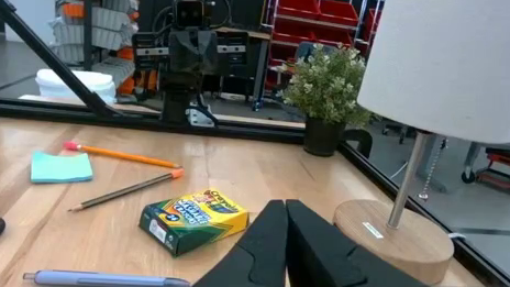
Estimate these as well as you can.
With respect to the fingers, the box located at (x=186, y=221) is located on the left.
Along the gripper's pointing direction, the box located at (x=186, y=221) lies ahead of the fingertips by 24 centimetres.
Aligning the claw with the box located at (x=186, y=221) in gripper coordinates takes 8 centimetres left and 15 centimetres down.
